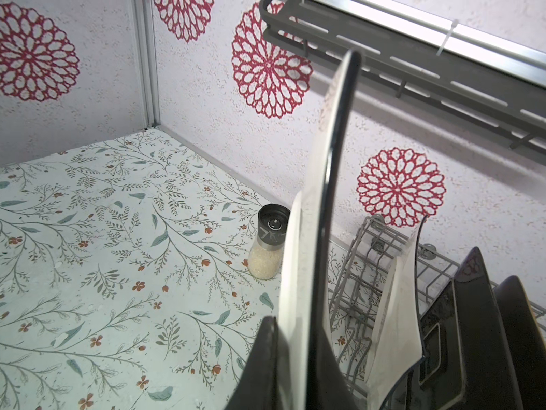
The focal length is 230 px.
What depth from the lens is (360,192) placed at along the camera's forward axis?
513 mm

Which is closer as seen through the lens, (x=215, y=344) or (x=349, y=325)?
(x=215, y=344)

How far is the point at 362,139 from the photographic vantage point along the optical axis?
460mm

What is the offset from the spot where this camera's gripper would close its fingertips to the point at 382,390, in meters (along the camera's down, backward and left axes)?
(0.119, -0.121, -0.099)

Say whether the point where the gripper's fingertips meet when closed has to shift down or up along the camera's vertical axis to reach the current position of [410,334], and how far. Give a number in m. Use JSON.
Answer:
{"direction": "down", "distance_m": 0.056}

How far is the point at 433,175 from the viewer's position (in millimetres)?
415

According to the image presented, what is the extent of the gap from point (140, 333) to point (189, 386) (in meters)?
0.098

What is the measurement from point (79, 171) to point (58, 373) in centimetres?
39.4

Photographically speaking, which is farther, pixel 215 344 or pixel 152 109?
pixel 152 109

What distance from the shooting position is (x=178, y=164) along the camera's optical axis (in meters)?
0.631

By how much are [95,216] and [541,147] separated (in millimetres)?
693

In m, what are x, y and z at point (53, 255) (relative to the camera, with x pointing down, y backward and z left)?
(0.075, -0.399, 0.348)

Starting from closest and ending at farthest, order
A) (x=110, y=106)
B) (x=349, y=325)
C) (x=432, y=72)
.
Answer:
(x=432, y=72), (x=349, y=325), (x=110, y=106)

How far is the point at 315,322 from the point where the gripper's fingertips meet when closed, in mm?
35

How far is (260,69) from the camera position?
51.7 cm

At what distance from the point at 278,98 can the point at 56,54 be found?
49.9 cm

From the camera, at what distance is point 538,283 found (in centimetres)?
39.0

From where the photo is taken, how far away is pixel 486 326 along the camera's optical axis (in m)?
0.216

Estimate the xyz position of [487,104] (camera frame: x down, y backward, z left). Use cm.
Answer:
(-10.7, -23.8, -24.4)

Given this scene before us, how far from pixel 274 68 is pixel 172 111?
0.397 m

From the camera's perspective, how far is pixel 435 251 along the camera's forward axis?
18.64 inches

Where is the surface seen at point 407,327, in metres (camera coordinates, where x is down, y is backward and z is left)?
(0.103, -0.199, -0.122)

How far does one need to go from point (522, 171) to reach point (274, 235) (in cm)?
41.5

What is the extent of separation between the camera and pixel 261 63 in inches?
20.08

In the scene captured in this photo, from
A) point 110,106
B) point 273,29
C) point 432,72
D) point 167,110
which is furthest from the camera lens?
point 167,110

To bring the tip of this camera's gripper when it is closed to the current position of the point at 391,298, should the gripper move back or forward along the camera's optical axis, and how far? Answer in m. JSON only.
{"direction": "forward", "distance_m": 0.155}

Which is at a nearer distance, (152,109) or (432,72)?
(432,72)
